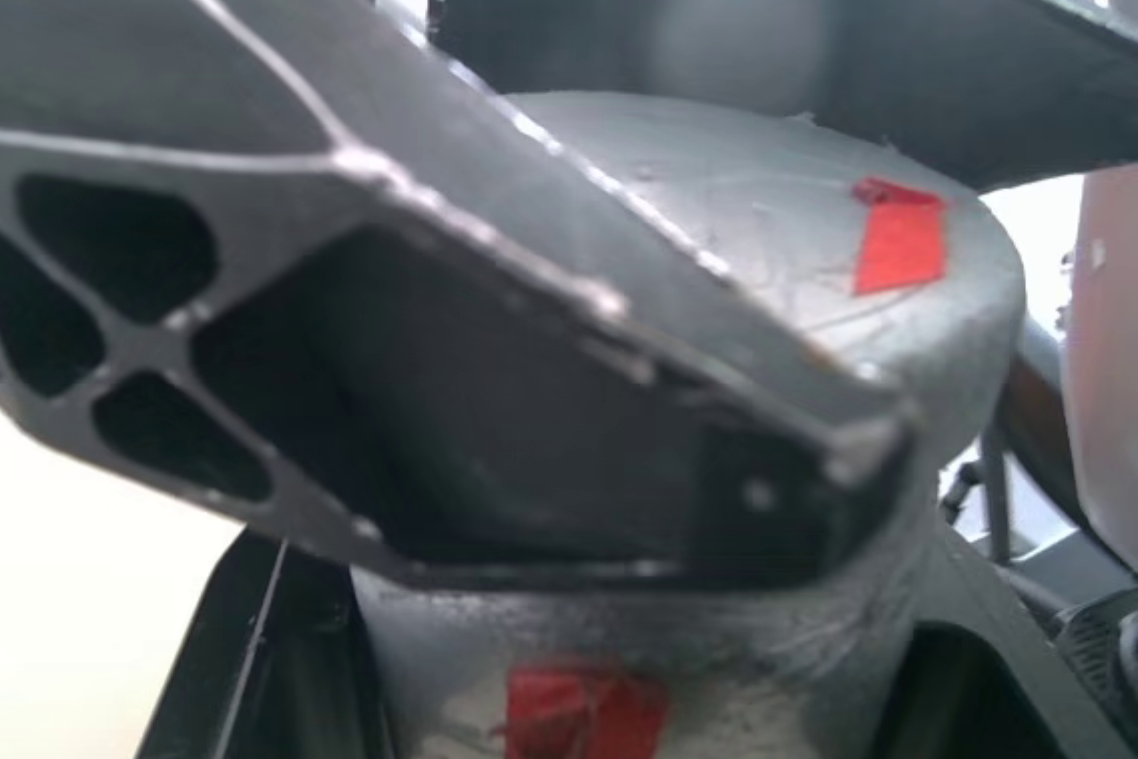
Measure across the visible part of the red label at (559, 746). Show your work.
Physical size ≈ 1.1 cm
Edges: (506, 745), (654, 749)
Size in the image = √((654 − 506)² + (749 − 745)²) = 148 px
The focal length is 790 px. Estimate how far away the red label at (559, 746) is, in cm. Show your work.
Distance from the camera = focal length × physical size ÷ size in the image = 790 × 1.1 ÷ 148 = 5.9 cm
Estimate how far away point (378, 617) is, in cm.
6.2
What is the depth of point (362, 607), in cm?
6.3
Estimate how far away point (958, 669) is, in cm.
6.1
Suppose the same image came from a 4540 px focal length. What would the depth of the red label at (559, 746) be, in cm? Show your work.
Distance from the camera = focal length × physical size ÷ size in the image = 4540 × 1.1 ÷ 148 = 33.7 cm
